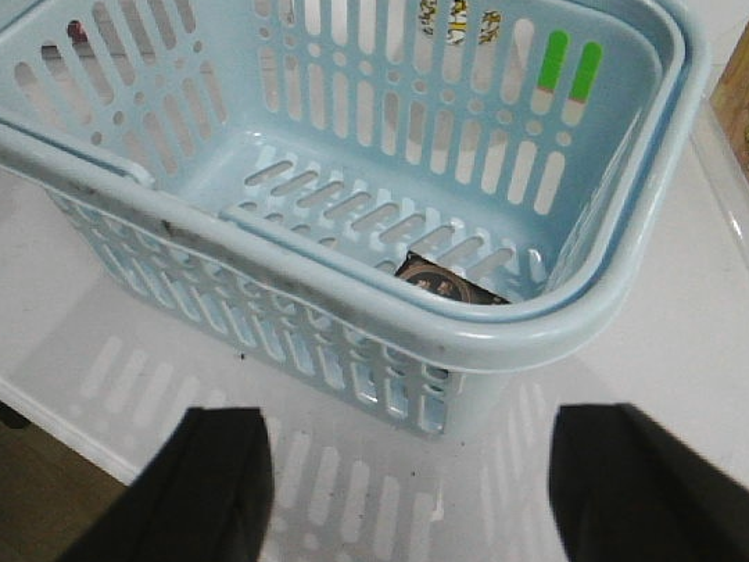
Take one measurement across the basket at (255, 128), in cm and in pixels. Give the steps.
True size ≈ 23.4 cm
Edge pixels: (52, 194), (660, 194)
Size in the image = 660 - 52 = 608 px
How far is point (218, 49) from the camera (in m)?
0.449
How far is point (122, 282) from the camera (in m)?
0.422
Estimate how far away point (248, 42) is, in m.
0.456
